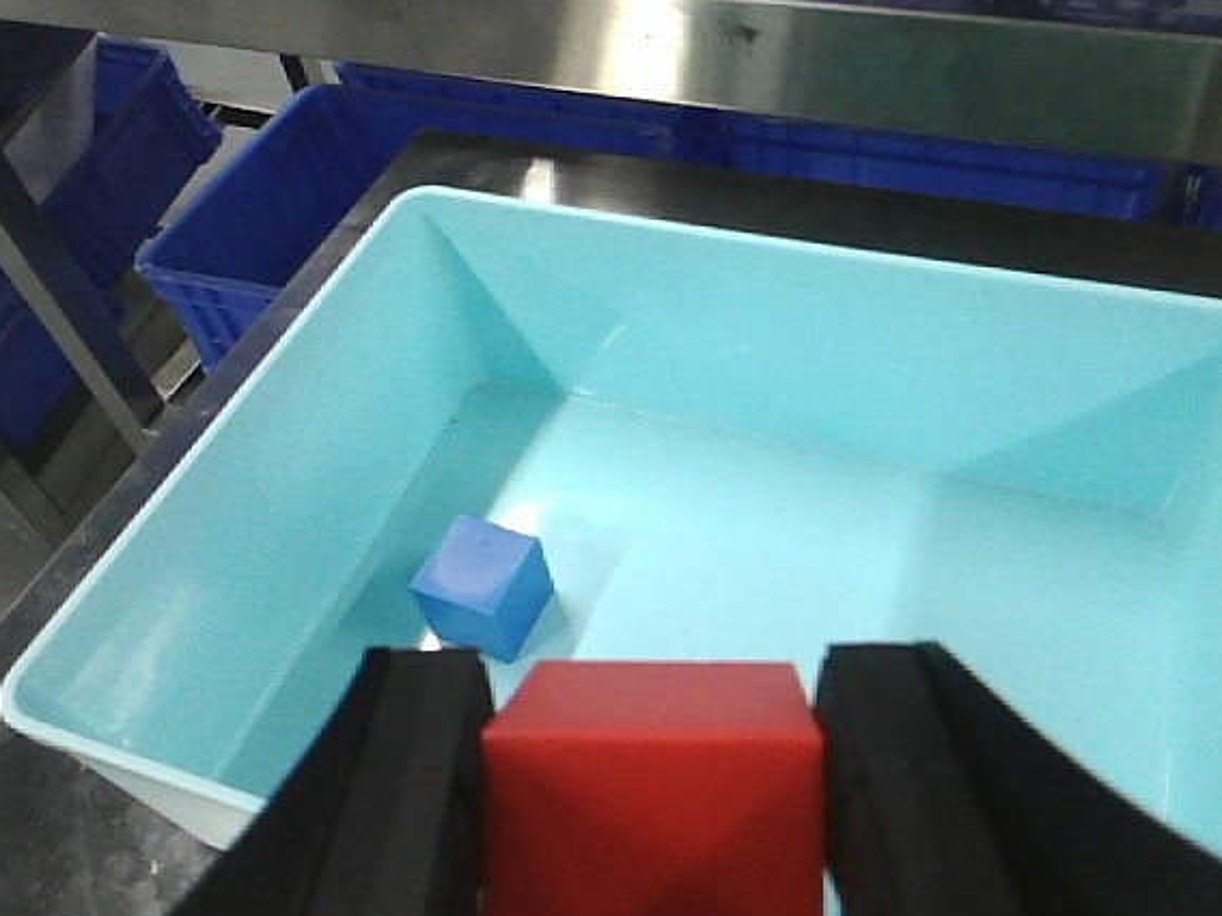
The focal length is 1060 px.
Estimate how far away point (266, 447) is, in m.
0.356
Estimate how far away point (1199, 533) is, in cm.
37.0
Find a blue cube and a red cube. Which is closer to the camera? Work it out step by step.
Blue cube: pixel (483, 587), depth ≈ 36.5 cm
Red cube: pixel (654, 833), depth ≈ 10.3 cm
Depths: 10.3 < 36.5
Closer to the camera: red cube
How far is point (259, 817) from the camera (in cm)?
8.5
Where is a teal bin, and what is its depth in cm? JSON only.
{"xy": [238, 595], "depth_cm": 35.4}
